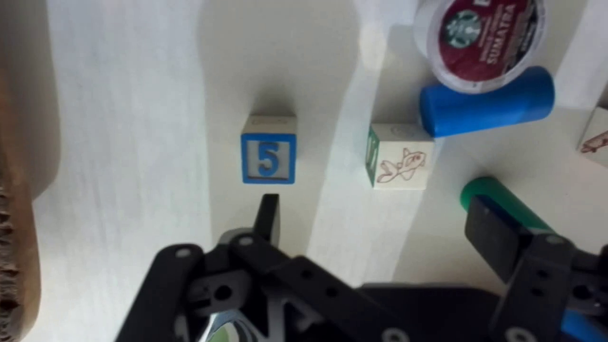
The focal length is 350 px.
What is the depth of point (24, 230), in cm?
18.3
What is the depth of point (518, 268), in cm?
9.5
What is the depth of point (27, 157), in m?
0.21
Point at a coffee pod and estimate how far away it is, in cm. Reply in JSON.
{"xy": [479, 40], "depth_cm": 14.6}
